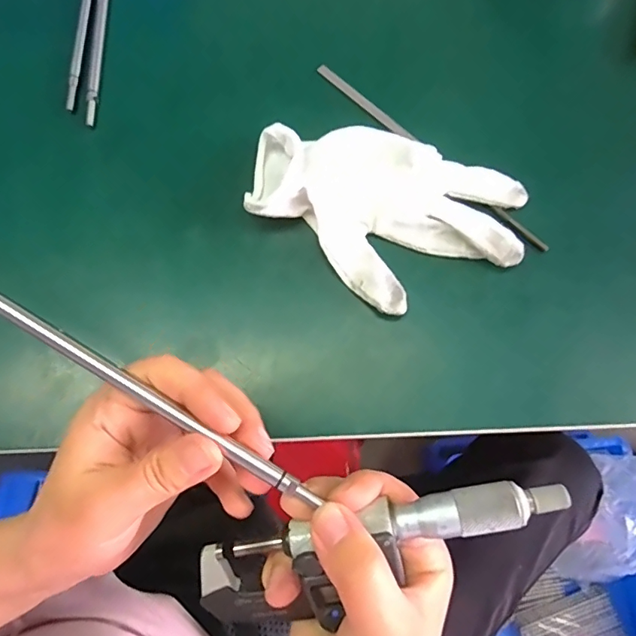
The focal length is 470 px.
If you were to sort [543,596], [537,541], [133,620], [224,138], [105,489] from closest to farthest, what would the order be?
[105,489], [133,620], [224,138], [537,541], [543,596]

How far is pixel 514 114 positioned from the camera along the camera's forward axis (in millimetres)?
377

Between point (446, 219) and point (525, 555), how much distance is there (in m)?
0.336

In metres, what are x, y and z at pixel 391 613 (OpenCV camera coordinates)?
(0.026, 0.106, 0.168)

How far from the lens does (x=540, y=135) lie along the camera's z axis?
1.213 feet

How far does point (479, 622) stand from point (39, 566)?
1.250ft

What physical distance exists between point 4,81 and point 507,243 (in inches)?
15.28

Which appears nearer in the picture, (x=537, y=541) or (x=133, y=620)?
(x=133, y=620)

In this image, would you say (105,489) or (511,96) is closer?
(105,489)

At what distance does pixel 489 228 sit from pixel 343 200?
0.091 metres

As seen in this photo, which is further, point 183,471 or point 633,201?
point 633,201

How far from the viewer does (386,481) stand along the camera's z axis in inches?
8.03

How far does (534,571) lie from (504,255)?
1.078 feet

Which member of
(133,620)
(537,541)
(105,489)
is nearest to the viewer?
(105,489)

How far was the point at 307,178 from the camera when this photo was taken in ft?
0.942

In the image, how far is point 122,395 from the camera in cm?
19.9

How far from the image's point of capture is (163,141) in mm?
348

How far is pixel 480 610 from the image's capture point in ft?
1.379

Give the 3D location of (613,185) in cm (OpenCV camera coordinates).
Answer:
(21.9, -9.8, 34.8)

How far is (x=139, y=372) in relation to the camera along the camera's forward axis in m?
0.199

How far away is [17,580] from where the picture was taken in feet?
0.653

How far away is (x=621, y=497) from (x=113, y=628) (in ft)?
2.139

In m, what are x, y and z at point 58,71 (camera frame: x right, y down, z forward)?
(-0.190, -0.180, 0.342)
